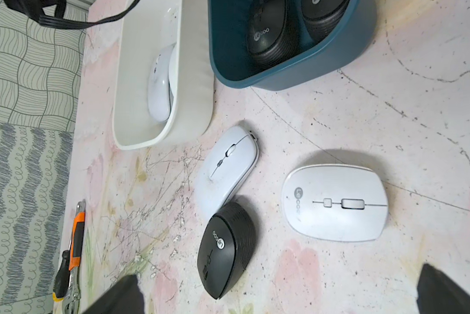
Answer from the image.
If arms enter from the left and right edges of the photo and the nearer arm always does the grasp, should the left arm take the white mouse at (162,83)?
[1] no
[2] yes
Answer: 2
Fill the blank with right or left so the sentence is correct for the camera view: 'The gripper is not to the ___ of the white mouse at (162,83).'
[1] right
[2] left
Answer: 2
